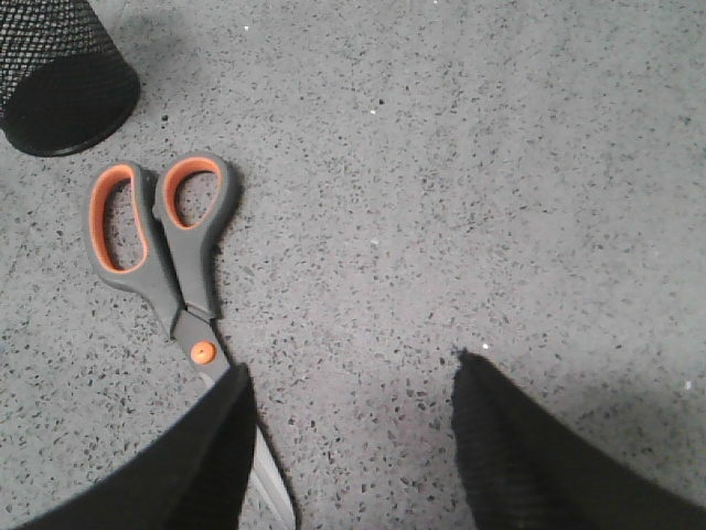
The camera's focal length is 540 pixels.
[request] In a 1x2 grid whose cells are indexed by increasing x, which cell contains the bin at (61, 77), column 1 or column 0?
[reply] column 0
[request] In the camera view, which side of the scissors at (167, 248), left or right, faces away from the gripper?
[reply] left
